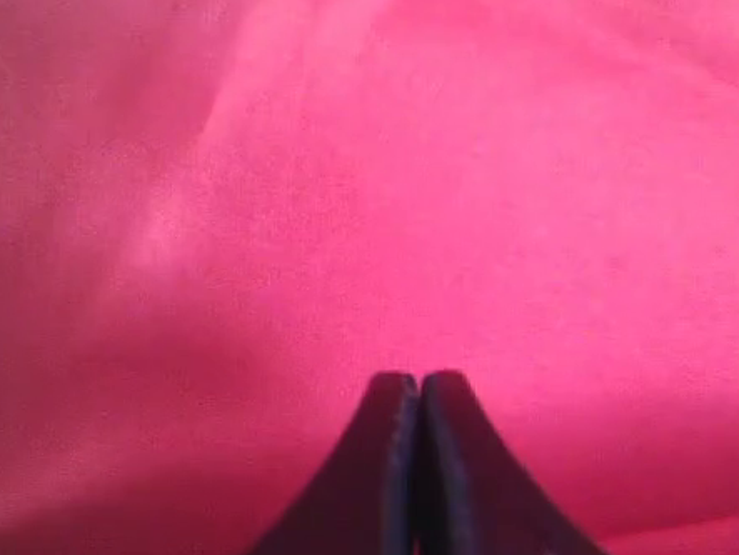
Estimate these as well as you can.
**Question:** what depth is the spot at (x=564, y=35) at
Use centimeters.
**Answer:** 15.9

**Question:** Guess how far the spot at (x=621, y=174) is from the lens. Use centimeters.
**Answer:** 15.5

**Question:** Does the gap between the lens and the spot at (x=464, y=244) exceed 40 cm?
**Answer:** No

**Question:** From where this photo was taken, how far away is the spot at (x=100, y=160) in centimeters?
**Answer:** 16.6

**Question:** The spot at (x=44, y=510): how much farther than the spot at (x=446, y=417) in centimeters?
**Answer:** 5.8

